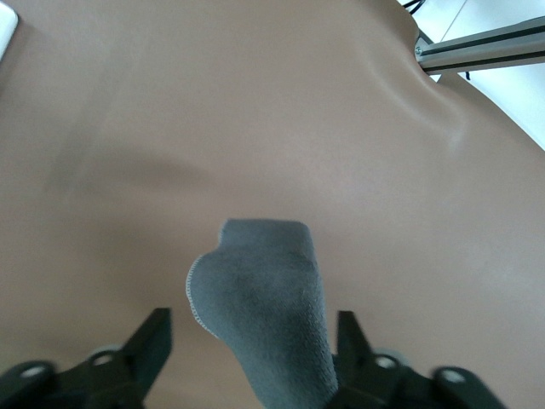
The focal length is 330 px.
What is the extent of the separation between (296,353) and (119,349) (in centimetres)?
9.2

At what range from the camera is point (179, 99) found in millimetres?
507

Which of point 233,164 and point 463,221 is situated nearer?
point 233,164

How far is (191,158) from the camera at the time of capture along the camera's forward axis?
0.536 m

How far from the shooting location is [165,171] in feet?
1.742

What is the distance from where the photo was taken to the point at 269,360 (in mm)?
176

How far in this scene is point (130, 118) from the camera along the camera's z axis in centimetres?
49.7

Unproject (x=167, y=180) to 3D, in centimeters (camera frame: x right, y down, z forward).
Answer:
(-17.5, -4.5, 53.4)

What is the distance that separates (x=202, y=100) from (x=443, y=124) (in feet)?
1.516

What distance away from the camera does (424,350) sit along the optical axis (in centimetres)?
80.5

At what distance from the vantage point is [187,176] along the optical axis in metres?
0.542

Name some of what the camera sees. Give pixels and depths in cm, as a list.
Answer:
- towel (264, 316): 18.9 cm

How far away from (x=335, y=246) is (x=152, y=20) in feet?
1.609

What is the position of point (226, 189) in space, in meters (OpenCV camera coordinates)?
(-0.084, -0.032, 0.565)

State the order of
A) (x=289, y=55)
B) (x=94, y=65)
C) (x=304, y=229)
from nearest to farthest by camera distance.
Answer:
(x=304, y=229), (x=94, y=65), (x=289, y=55)

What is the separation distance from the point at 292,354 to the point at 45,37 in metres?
0.519

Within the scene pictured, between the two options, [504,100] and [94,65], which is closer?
[94,65]

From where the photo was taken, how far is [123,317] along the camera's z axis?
0.577m
